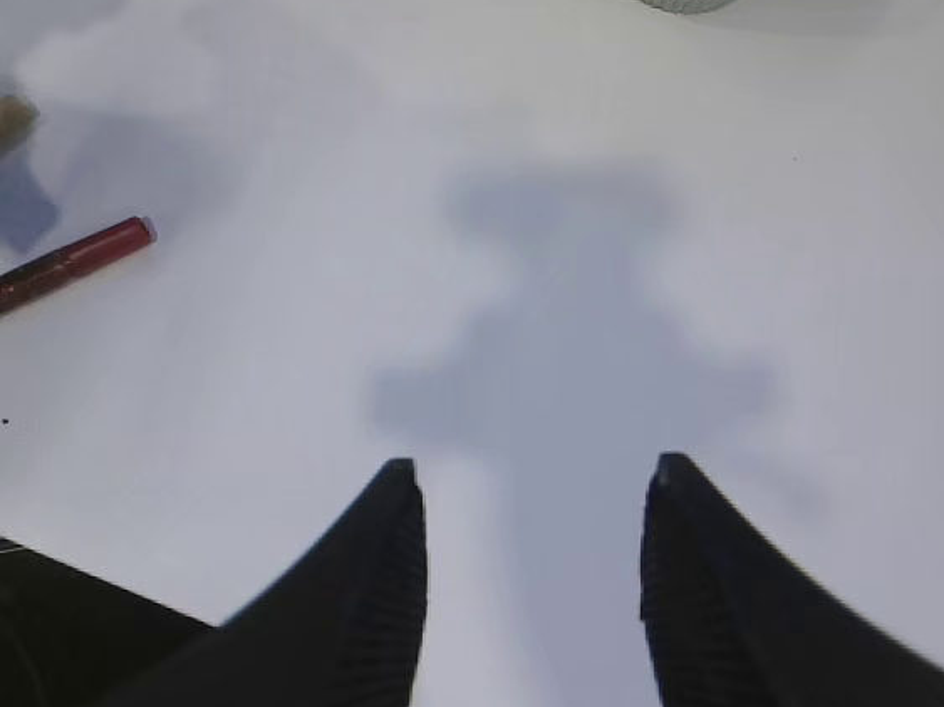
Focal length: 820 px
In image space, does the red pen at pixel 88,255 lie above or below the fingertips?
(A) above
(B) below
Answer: A
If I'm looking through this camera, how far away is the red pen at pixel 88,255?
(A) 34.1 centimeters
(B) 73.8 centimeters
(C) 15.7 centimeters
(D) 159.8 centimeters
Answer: A
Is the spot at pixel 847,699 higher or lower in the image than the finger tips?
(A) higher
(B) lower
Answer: B
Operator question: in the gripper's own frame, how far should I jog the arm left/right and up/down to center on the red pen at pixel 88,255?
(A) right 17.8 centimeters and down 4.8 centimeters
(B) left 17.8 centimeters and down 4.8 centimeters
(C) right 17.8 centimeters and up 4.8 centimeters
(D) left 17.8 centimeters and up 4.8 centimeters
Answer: B
